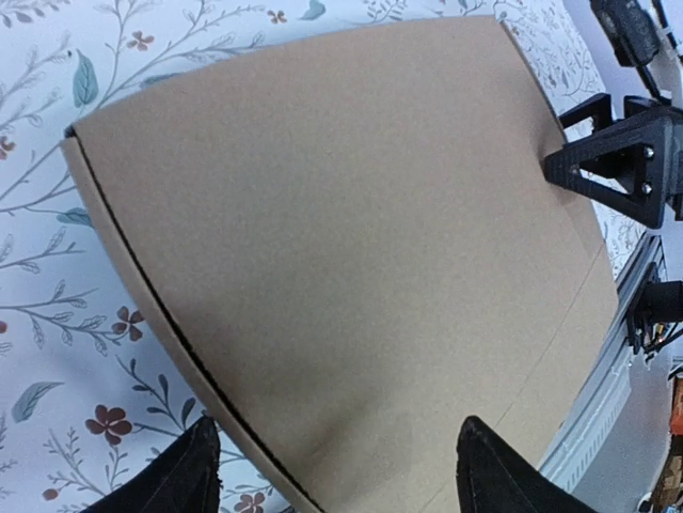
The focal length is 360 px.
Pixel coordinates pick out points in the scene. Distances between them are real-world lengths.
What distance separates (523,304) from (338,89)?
5.02 inches

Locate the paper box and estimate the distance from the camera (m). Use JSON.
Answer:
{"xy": [342, 235], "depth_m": 0.119}

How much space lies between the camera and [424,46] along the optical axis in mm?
156

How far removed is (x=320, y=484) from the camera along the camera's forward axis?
0.101 metres

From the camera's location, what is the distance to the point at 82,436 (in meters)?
0.116

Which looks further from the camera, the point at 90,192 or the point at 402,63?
the point at 402,63

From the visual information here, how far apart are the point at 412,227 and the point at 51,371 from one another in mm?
160

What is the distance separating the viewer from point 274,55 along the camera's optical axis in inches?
4.57

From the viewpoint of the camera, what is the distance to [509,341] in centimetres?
15.1

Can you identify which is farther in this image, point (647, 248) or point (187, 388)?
point (647, 248)

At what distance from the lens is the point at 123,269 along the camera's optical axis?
0.281ft

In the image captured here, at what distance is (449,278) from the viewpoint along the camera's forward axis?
13.7 centimetres

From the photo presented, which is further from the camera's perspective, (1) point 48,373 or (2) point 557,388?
(2) point 557,388

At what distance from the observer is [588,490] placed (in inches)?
11.76

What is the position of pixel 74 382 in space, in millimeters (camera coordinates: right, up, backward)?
(-111, -55, -119)

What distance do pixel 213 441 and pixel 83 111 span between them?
15.2 cm

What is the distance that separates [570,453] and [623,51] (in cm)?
35.4

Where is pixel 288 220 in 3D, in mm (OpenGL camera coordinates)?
(-15, 9, -111)
